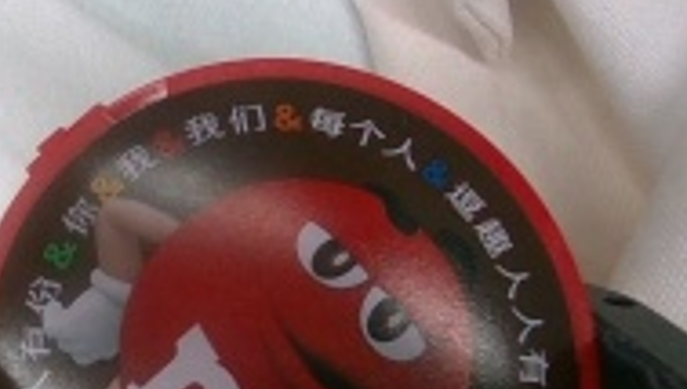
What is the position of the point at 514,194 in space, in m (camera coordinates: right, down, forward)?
(0.017, 0.000, 0.089)

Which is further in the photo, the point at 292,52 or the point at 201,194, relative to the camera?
the point at 292,52

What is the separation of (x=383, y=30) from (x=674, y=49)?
5.7 centimetres

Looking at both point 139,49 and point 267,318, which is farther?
point 139,49

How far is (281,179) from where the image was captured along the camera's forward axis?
84 mm

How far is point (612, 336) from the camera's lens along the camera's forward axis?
0.089m

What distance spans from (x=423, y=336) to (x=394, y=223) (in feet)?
0.040

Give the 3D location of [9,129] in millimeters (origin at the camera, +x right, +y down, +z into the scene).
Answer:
(-68, -14, 155)

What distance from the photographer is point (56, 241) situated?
0.079 metres

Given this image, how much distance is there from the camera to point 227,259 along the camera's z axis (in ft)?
0.267

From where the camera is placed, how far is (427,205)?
0.086 metres

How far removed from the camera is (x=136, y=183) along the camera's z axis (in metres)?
0.081

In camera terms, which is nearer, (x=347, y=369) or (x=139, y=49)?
(x=347, y=369)

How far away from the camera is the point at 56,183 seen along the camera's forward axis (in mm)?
80

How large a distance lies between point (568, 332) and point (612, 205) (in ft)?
0.276

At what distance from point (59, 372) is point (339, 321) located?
0.029 metres

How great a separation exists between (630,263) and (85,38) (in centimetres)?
11.3

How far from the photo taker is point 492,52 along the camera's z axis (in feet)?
0.532

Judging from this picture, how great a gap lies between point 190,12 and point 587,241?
3.68 inches

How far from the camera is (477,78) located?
171mm

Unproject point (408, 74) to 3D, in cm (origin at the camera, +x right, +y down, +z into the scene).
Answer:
(1.2, -2.4, 17.3)
